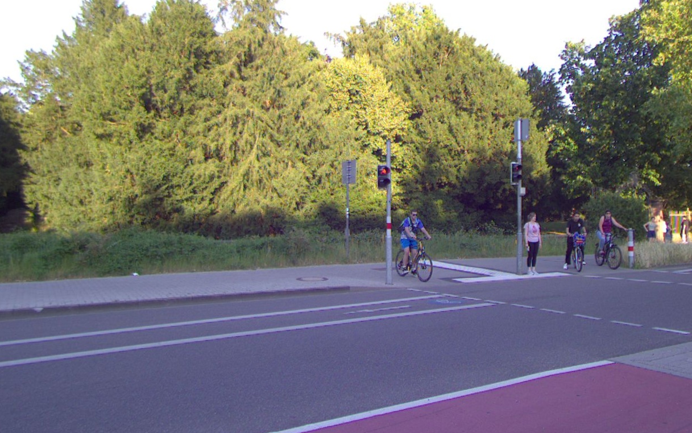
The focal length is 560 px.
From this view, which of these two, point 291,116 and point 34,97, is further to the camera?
point 34,97

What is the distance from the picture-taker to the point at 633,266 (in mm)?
16769

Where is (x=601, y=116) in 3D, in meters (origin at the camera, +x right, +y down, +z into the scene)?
(21.15, -7.96, 45.44)

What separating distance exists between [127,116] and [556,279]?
2630 cm

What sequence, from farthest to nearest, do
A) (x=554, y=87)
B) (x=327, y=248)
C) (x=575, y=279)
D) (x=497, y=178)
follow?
(x=554, y=87) > (x=497, y=178) > (x=327, y=248) > (x=575, y=279)

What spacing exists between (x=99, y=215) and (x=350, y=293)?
2589 cm

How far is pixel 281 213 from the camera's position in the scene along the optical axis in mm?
34221

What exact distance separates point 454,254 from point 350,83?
2178 centimetres

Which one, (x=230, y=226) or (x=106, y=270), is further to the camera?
(x=230, y=226)

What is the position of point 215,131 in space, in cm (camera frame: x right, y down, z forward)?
(-823, -519, 3545)

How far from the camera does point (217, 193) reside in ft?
119

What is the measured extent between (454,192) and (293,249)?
2520 cm

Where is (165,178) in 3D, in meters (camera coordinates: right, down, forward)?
(-10.43, -2.13, 32.74)

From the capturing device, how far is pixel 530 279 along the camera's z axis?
13.7 meters

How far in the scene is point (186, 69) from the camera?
3777 cm

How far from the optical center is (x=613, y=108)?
150ft

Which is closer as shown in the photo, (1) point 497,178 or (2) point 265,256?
(2) point 265,256

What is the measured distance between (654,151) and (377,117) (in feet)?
84.7

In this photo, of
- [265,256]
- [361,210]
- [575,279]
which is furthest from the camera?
[361,210]

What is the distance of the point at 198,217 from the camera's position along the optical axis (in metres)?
36.7

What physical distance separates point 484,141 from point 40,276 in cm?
2939

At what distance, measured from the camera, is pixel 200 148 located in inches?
1418

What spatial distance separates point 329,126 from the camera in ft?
115
